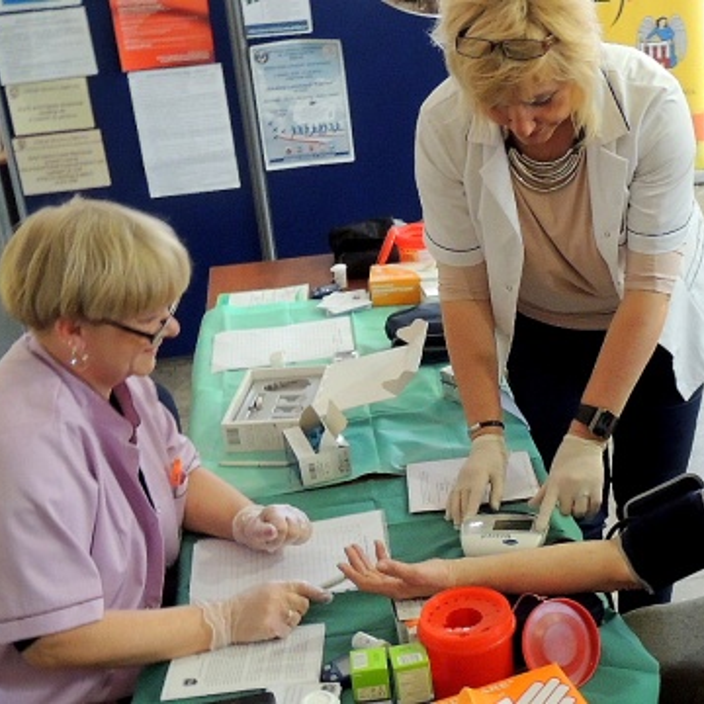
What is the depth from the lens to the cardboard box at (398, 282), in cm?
242.6
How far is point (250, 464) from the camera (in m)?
1.832
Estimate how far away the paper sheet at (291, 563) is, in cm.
155.6
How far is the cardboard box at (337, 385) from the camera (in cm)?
184.4
